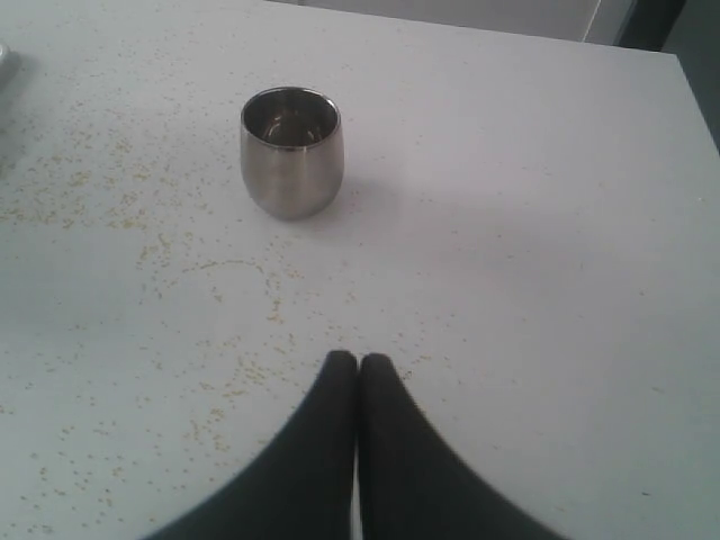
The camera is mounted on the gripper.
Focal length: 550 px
Along the camera's viewing axis, the small steel cup at [290, 129] is 40.6 cm out.
A gripper closing on the small steel cup at [290, 129] needs an opening of about 7.0 cm.
